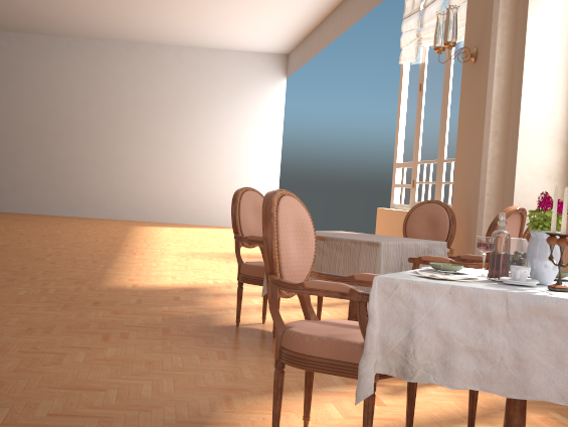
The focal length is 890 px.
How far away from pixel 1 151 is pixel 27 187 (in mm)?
988

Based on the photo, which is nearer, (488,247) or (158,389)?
(488,247)

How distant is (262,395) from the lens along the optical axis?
4030mm

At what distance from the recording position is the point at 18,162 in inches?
769

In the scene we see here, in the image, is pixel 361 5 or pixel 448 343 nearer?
pixel 448 343

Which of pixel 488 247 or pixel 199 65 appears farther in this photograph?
pixel 199 65

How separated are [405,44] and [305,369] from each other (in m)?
7.23

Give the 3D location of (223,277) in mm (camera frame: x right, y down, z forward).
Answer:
(-615, 649, 9050)

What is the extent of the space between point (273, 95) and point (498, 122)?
14.5 meters

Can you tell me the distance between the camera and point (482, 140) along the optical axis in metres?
6.07

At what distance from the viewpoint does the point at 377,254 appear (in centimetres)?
500

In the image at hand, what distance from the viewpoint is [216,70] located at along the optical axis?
65.9ft

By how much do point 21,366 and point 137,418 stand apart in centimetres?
101

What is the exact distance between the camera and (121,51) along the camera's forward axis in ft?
64.8

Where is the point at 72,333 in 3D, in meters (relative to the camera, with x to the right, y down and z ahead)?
(-1.24, 0.71, 5.17)

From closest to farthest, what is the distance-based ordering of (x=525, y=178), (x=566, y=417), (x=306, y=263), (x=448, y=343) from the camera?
(x=448, y=343) → (x=306, y=263) → (x=566, y=417) → (x=525, y=178)

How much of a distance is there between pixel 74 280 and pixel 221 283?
4.68ft

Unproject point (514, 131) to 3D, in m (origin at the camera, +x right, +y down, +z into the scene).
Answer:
(1.49, -0.53, 5.92)

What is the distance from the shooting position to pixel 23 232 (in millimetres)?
13545

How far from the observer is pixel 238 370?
4538 millimetres

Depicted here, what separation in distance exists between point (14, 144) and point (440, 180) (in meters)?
13.4

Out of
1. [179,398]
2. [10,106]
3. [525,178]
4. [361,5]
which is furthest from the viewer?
[10,106]

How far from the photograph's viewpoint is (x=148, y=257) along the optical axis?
10736 millimetres
